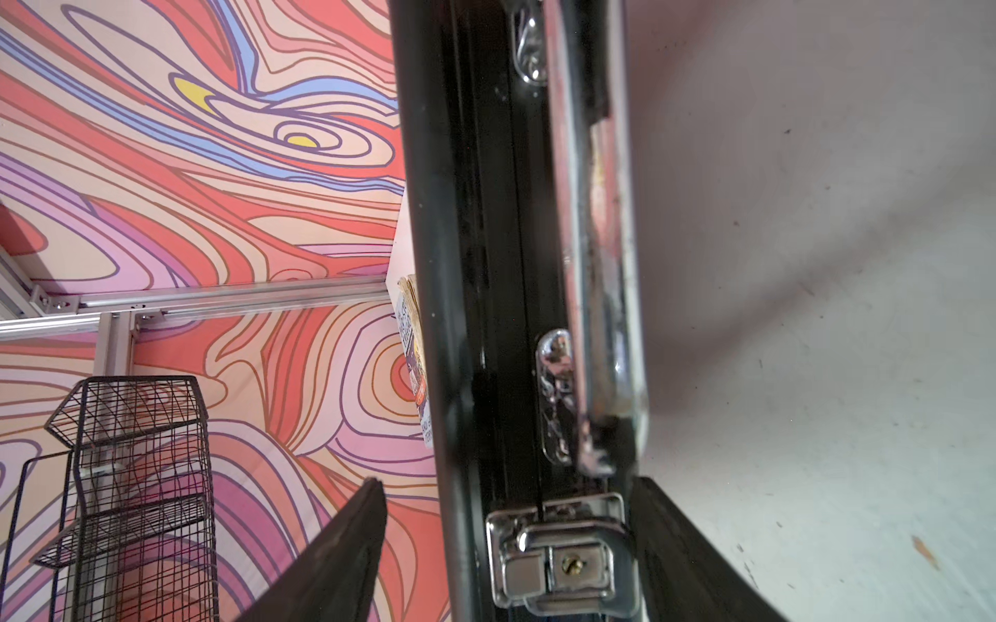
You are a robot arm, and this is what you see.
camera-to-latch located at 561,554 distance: 0.085 m
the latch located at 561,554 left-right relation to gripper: Right
